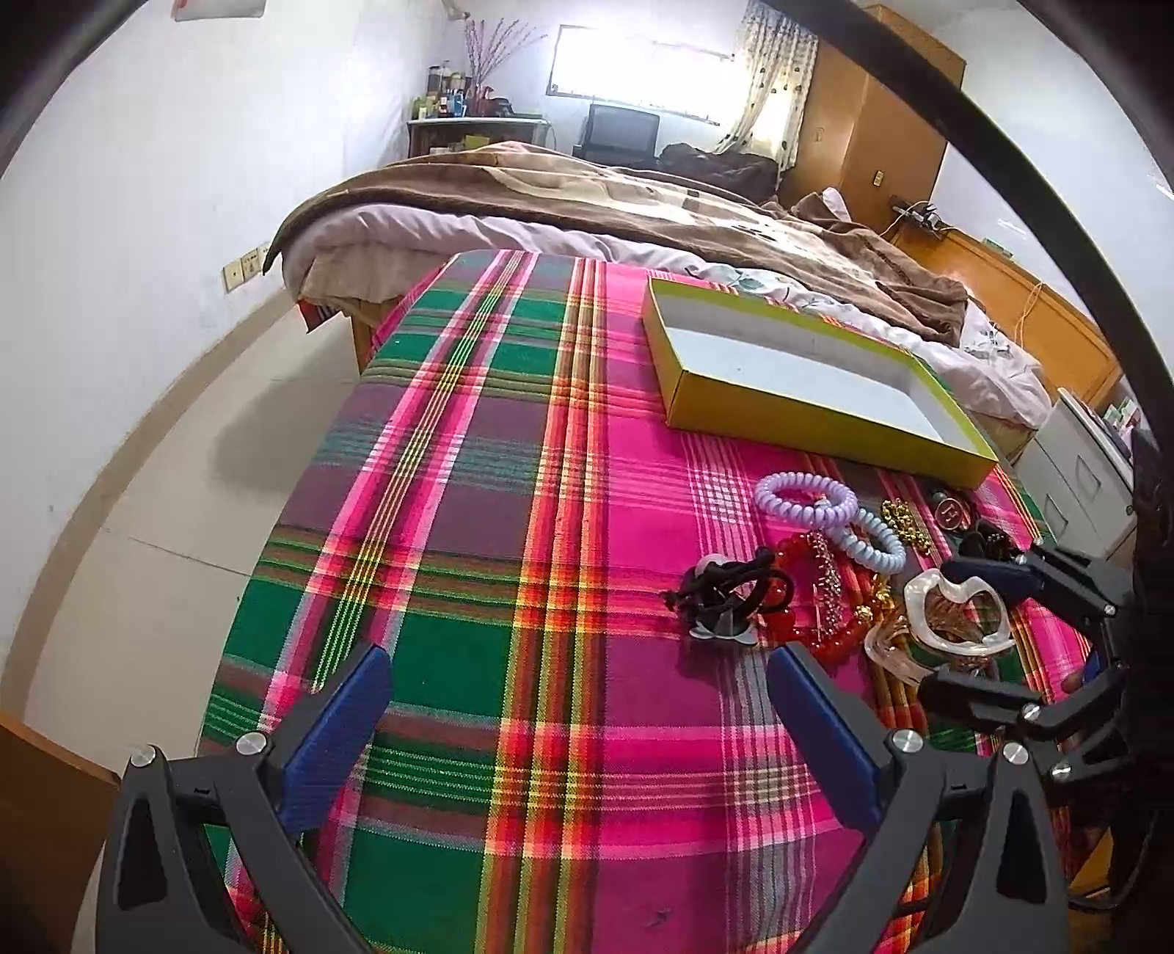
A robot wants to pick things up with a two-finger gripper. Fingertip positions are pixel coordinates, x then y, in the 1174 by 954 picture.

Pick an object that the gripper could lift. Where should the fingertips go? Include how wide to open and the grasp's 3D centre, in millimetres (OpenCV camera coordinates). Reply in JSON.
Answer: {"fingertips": [[720, 545], [747, 678]], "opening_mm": 57, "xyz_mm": [55, 34, 156]}

